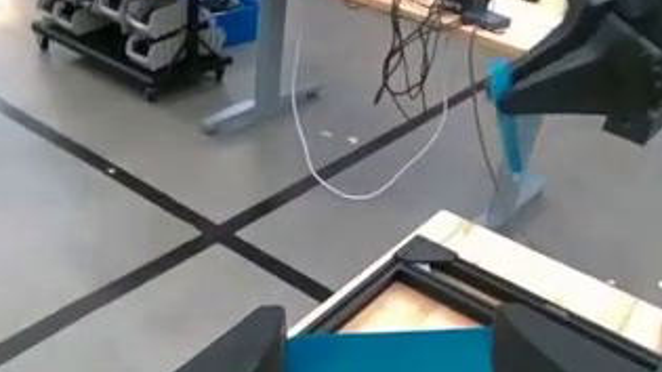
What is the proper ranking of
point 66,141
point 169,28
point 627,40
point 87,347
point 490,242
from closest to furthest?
1. point 627,40
2. point 490,242
3. point 87,347
4. point 66,141
5. point 169,28

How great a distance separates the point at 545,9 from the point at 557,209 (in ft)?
2.838

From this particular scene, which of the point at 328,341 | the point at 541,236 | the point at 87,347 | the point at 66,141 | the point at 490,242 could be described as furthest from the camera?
the point at 66,141

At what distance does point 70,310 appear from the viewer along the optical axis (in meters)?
1.962

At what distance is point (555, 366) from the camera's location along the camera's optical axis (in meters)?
0.081

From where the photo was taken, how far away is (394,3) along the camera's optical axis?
213.4 centimetres

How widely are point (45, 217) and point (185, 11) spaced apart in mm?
1277

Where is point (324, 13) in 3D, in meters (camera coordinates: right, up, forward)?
(-0.041, 1.110, 4.469)

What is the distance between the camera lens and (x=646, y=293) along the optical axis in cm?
234.7

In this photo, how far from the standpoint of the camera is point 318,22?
433.6 cm

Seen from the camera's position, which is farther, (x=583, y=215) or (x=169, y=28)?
(x=169, y=28)

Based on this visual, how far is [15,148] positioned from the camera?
2694 mm

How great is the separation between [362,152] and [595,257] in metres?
1.063

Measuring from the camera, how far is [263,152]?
114.52 inches

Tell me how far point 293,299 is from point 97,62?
77.91 inches

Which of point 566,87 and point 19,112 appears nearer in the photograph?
point 566,87

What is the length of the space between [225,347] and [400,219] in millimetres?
2513

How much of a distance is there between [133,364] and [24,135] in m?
1.393

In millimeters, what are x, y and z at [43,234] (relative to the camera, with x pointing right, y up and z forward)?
(-958, -162, 2254)

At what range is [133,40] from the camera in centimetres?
314.6

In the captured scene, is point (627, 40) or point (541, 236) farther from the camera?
point (541, 236)

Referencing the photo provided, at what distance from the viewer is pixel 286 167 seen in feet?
9.264

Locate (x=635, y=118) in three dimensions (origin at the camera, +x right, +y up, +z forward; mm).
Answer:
(173, 38, 387)
